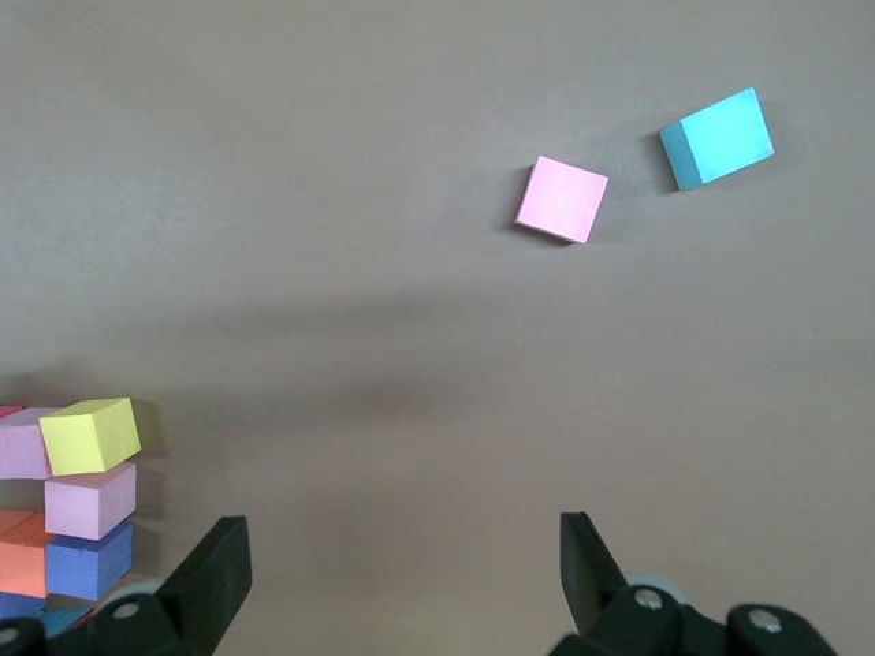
Looking from the camera, where would a wedge on the light blue block located at [84, 567] stop it from drifting sideways into the pale pink block located at [563, 194], left or right?
right

Assuming the lens faces north, is the light blue block located at [84, 567] west or east of the pale pink block located at [563, 194]?
west

